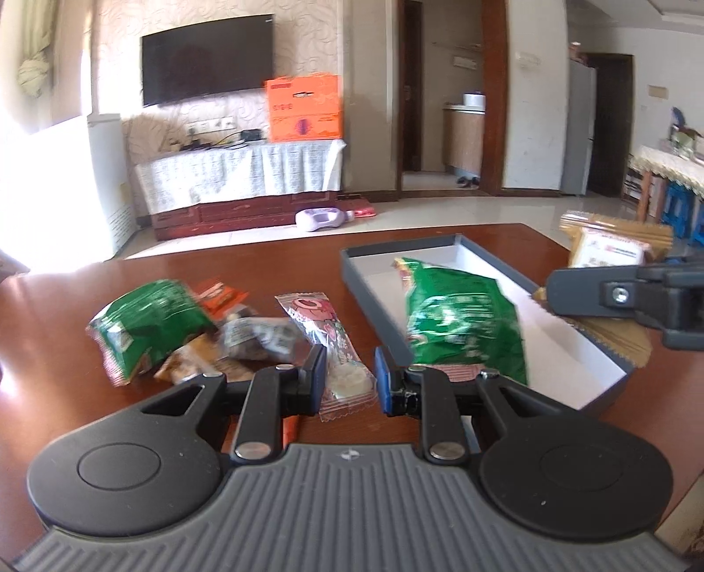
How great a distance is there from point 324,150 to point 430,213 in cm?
88.2

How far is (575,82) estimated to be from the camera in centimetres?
239.7

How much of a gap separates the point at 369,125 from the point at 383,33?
733 mm

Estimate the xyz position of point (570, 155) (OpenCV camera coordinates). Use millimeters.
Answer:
(2331, -1266, 2771)

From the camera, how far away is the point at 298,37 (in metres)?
1.831

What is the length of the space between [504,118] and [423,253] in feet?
8.861

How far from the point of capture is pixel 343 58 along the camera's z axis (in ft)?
6.351

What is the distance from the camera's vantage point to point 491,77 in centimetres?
237.0

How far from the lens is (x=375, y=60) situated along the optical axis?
198.5cm

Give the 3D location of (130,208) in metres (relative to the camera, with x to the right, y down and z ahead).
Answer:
(-1.571, -0.467, 1.927)

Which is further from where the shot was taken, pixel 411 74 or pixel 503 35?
pixel 411 74

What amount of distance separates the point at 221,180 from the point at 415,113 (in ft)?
8.621

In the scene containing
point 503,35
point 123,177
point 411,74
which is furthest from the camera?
point 411,74

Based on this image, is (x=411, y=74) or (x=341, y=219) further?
(x=411, y=74)

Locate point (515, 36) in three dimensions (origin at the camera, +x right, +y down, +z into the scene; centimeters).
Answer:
(145.0, -211.2, 207.1)

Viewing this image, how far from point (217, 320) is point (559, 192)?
365.0cm

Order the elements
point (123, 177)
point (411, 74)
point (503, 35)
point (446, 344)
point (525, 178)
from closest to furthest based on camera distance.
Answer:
1. point (446, 344)
2. point (123, 177)
3. point (503, 35)
4. point (525, 178)
5. point (411, 74)

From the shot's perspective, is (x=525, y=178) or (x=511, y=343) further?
(x=525, y=178)

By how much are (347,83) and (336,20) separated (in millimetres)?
514

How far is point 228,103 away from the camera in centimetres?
194.5

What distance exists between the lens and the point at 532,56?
7.154ft

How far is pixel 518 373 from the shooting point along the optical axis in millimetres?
220

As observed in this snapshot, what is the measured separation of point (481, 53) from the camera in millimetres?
3216
